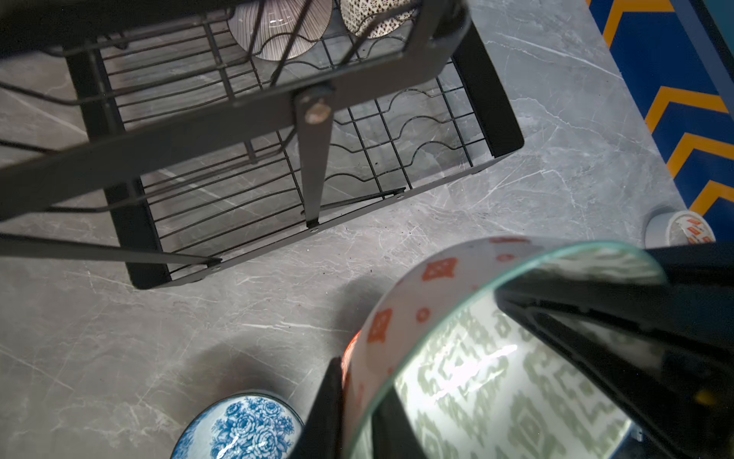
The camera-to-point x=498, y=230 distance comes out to 0.35 m.
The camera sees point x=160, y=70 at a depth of 0.30 m.
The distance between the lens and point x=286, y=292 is 0.30 m.
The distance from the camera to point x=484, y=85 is 0.31 m.
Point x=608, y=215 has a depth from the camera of 0.38 m.
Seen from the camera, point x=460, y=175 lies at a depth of 0.31 m.
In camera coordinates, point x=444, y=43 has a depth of 0.07 m.
